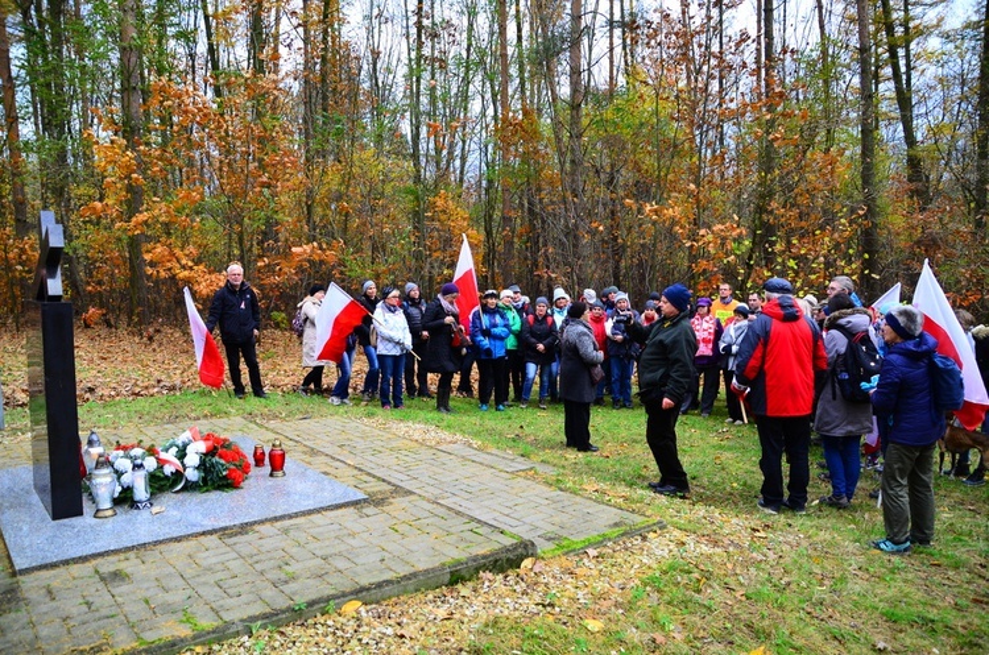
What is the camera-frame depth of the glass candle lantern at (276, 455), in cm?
675.0
